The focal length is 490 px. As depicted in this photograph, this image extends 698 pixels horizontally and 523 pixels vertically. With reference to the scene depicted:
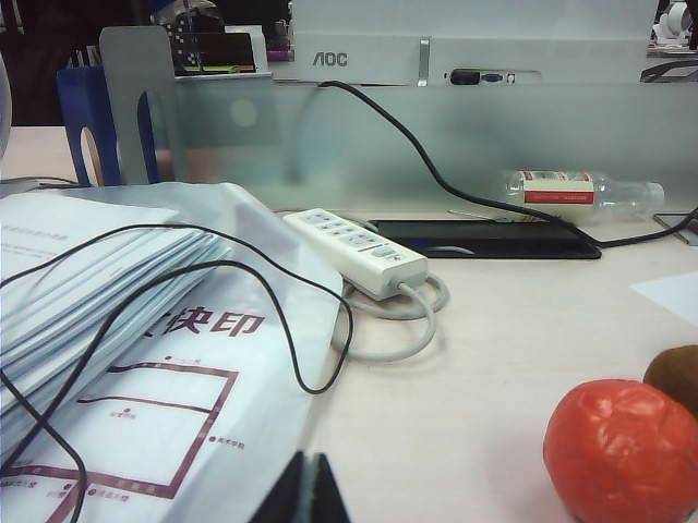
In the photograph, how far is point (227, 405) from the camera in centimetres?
30.9

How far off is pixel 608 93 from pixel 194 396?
22.75 inches

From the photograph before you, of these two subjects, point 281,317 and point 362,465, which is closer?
point 362,465

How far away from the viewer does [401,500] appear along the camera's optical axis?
279 mm

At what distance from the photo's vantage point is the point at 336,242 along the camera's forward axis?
0.499 metres

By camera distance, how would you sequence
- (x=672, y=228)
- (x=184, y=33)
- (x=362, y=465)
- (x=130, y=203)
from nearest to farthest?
1. (x=362, y=465)
2. (x=130, y=203)
3. (x=672, y=228)
4. (x=184, y=33)

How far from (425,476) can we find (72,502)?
188 millimetres

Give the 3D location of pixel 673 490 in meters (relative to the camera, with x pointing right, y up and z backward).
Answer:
(0.138, -0.100, -0.217)

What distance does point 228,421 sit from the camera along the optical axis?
300 millimetres

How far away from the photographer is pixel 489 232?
585 millimetres

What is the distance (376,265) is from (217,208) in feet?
0.581

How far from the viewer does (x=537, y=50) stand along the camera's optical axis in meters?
0.718

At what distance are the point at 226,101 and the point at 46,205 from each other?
25.4cm

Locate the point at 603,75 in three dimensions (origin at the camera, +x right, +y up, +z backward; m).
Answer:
(0.354, 0.270, -0.719)

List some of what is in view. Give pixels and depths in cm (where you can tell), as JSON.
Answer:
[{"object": "black cable", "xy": [277, 306]}, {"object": "white power strip", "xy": [357, 251], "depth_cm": 47.5}]

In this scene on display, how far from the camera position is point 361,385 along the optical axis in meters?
0.365

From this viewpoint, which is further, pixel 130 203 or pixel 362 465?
pixel 130 203

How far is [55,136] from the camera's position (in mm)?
1023
